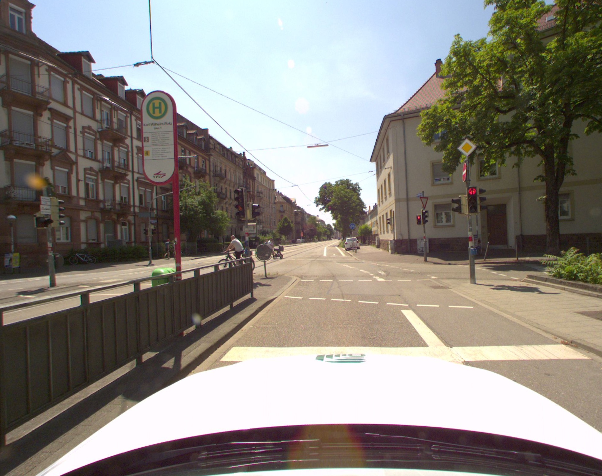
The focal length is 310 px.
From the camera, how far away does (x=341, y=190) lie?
52.8 metres

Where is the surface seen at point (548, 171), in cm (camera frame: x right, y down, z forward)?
(1269, -336, 1430)

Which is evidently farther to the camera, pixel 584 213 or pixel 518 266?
pixel 584 213

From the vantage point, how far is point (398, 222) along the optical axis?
22496 mm

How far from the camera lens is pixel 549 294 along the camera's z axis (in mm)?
6789

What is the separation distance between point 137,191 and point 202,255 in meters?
9.38

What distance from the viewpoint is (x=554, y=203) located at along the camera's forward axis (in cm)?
1429

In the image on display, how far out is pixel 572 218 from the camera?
16.4 meters

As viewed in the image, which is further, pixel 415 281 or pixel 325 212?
pixel 325 212

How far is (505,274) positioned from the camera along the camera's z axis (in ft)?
34.1

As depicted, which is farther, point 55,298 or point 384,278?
point 384,278

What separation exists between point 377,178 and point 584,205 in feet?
66.5

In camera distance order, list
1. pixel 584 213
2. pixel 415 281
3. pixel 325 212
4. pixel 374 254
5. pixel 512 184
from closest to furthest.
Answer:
pixel 415 281 → pixel 584 213 → pixel 512 184 → pixel 374 254 → pixel 325 212

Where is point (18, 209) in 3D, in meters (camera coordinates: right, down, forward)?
(-19.43, -1.94, 23.93)

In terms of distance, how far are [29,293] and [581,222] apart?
25748 mm

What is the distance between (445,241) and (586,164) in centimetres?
910

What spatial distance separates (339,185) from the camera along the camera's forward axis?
62.4m

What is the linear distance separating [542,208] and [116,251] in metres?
32.5

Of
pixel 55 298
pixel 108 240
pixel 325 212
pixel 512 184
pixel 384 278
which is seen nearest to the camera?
pixel 55 298

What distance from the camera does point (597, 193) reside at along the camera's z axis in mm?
15624

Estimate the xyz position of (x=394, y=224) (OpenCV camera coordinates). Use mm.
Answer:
(7244, -1026, 22797)

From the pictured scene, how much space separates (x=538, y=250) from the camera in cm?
1733

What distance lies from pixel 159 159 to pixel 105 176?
98.6ft
